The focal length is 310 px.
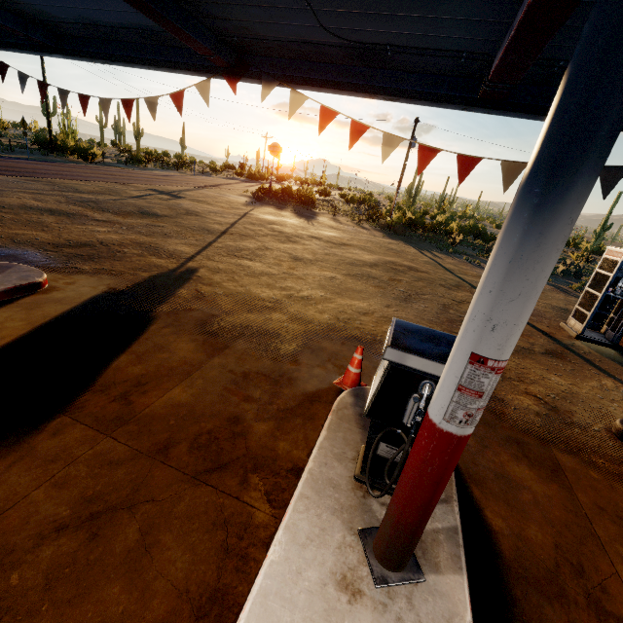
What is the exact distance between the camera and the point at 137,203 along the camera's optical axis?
14336 mm

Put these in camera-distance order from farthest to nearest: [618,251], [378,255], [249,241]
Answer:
[378,255] → [249,241] → [618,251]

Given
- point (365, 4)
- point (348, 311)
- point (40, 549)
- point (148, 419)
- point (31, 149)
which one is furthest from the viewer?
point (31, 149)

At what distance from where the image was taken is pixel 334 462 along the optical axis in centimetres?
320

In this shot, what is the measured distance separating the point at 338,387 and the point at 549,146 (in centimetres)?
395

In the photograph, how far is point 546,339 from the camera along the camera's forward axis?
28.9ft

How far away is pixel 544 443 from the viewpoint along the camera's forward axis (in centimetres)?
453

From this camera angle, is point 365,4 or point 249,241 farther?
point 249,241

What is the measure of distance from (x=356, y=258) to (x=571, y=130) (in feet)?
40.7

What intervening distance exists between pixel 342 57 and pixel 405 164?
23.4 m

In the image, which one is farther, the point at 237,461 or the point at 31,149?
the point at 31,149

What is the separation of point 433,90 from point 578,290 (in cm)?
1954

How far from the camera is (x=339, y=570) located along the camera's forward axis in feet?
7.55

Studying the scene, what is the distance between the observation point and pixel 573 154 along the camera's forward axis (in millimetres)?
1291

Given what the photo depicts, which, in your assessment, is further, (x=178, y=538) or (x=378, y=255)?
(x=378, y=255)

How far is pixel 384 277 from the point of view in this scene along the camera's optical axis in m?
11.5

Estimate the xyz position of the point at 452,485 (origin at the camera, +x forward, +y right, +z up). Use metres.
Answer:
(3.22, 1.45, -1.80)

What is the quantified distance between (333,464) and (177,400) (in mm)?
2174

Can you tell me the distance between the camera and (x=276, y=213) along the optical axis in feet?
68.7

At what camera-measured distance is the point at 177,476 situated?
296cm

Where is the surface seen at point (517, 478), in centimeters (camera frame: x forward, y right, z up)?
(375, 248, -201)

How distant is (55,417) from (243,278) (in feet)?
18.9

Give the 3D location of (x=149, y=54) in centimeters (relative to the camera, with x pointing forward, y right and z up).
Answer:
(499, -260, 412)
